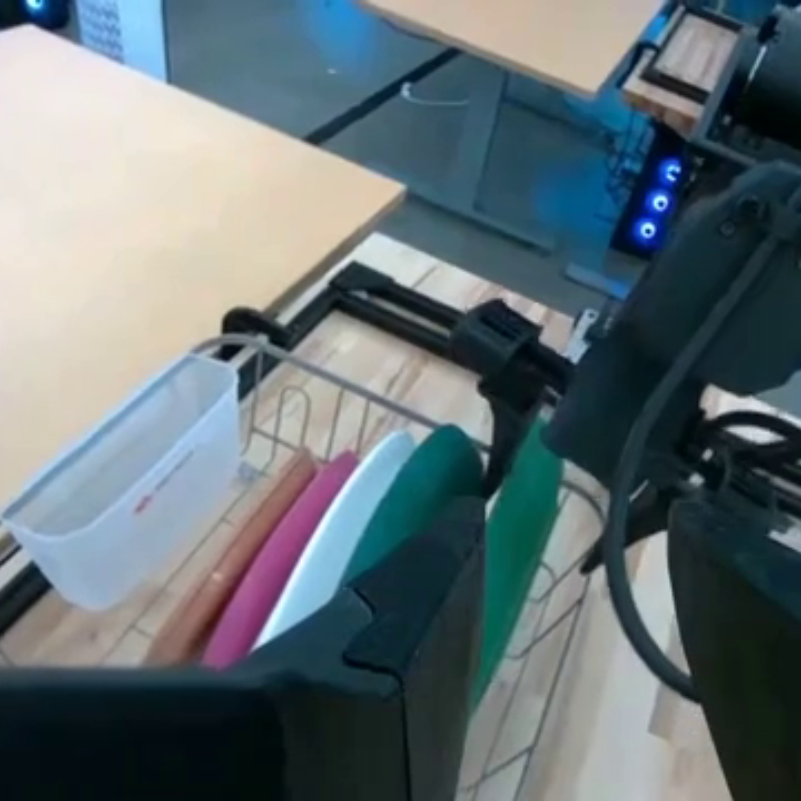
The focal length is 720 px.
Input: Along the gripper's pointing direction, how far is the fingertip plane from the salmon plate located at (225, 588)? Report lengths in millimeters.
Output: Around 307 mm forward.
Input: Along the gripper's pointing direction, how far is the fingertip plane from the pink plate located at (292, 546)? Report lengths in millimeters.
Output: Around 301 mm forward.
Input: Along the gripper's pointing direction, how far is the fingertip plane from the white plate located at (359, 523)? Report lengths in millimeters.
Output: Around 285 mm forward.
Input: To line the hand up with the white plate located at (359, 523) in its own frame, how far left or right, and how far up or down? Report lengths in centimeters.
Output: The gripper should go 10.1 cm left and 15.7 cm down.
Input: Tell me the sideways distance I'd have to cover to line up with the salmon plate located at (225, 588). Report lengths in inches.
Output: 7.8 in left, approximately.
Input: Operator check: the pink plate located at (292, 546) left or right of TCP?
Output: That's left.
